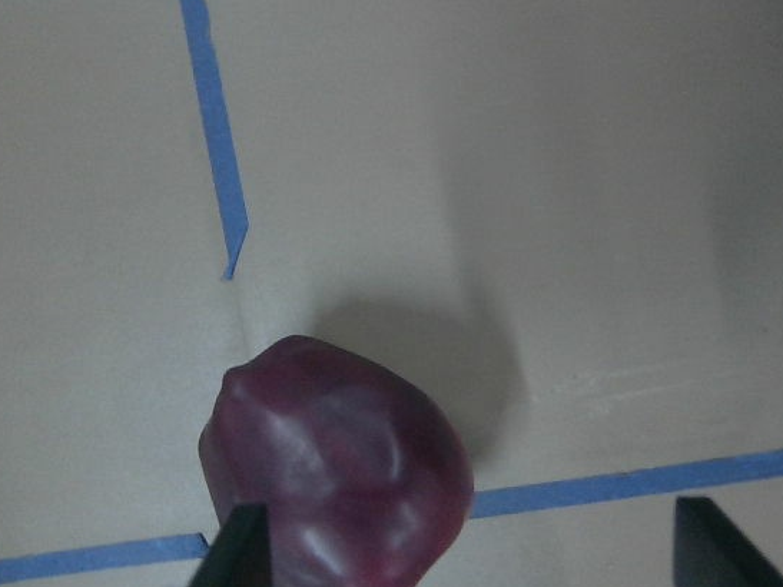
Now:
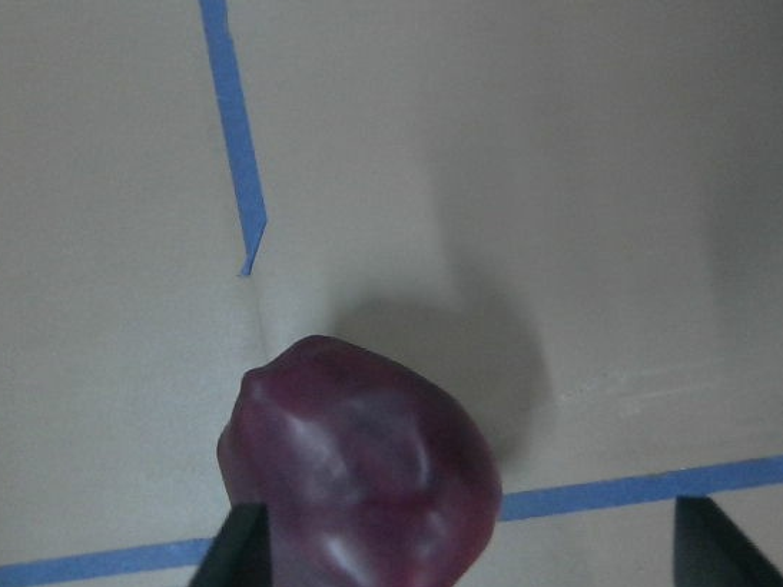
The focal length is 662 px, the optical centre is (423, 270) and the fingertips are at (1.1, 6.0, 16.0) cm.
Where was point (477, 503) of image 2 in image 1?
[448, 495]
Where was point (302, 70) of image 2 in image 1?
[285, 79]
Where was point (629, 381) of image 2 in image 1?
[601, 382]
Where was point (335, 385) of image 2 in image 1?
[313, 383]
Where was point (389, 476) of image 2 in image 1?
[363, 469]
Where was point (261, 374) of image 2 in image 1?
[241, 372]
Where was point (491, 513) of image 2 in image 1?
[462, 505]
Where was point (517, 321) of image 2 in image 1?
[495, 323]
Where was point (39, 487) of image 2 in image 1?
[28, 485]
